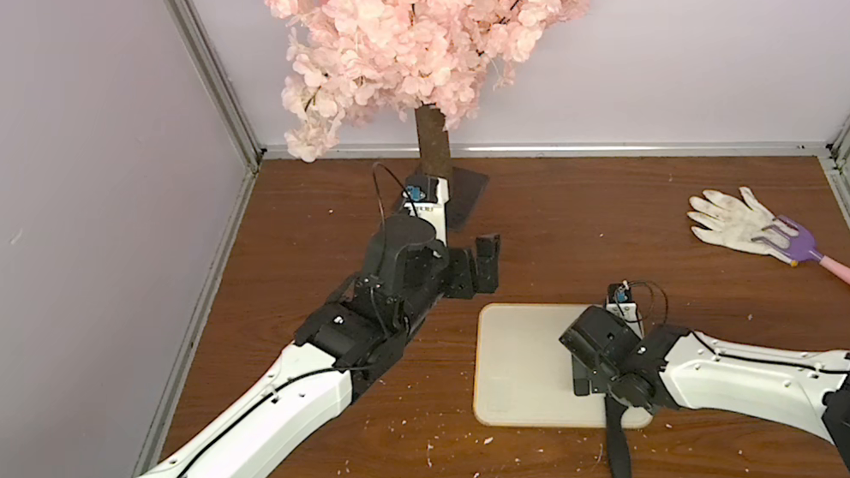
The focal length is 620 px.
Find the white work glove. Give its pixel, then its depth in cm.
(720, 218), 112.3 cm
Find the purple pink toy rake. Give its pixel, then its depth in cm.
(802, 249), 106.5 cm
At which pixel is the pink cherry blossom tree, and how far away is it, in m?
(405, 21), 0.659 m
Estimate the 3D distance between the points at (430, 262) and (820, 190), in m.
0.883
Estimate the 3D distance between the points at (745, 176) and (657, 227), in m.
0.237
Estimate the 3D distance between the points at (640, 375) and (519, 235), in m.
0.509
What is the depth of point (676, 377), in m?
0.611
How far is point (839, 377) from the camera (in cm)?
49.2
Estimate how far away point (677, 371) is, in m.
0.610
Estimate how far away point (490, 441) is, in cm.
87.2
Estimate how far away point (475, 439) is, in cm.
87.6
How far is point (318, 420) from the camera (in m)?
0.526
